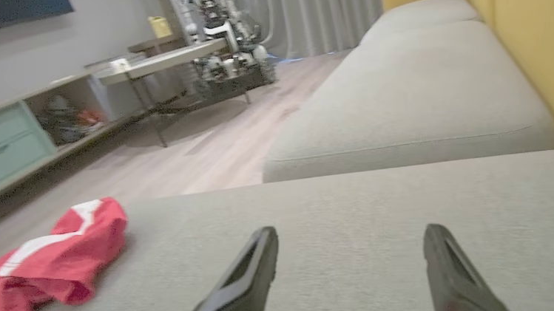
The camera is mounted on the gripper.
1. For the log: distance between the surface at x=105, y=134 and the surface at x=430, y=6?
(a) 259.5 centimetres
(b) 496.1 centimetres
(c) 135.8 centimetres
a
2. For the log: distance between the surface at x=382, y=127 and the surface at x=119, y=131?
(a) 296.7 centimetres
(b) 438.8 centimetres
a
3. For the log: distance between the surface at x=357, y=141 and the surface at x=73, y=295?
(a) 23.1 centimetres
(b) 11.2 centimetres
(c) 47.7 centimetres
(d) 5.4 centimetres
c
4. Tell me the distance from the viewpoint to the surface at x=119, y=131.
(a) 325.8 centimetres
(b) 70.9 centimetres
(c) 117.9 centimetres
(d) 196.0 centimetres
a
